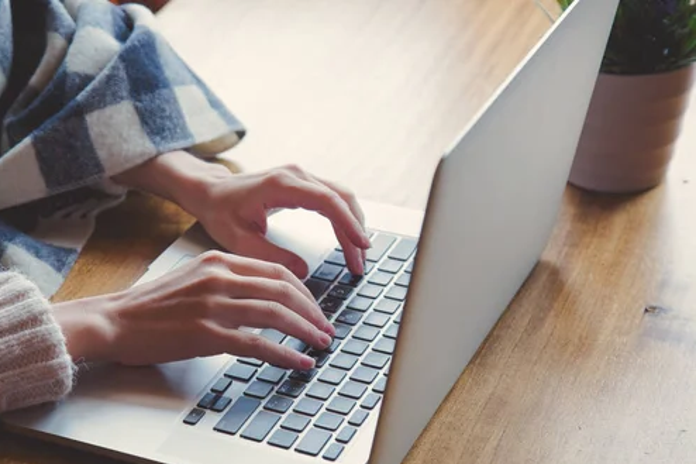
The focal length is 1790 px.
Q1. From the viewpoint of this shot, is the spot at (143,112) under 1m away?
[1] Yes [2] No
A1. [2] No

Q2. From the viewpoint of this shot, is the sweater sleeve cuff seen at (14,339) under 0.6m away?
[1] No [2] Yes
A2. [1] No

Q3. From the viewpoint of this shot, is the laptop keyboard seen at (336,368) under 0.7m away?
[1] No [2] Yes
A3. [1] No

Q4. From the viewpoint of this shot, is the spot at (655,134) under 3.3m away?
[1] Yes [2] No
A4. [1] Yes

